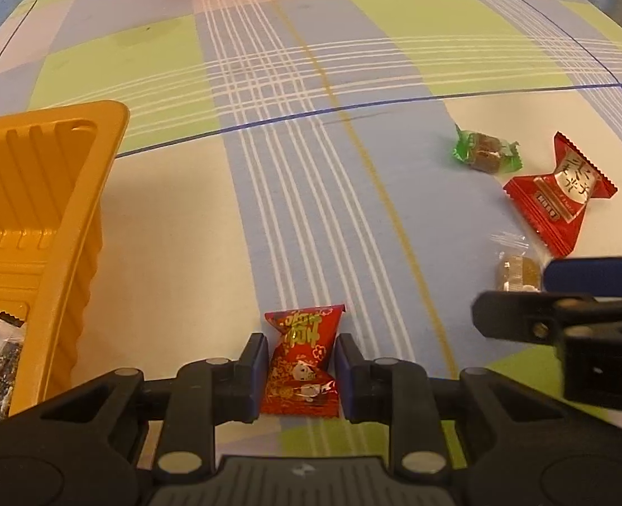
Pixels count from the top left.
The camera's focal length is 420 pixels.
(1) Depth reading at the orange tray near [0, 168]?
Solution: About 17.1 centimeters.
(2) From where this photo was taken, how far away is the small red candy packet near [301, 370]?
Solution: About 14.5 centimeters.
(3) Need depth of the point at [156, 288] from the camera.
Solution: About 18.7 centimeters.
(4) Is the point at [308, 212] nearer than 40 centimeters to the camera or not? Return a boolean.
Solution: True
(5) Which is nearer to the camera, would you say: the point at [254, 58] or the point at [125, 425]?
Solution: The point at [125, 425].
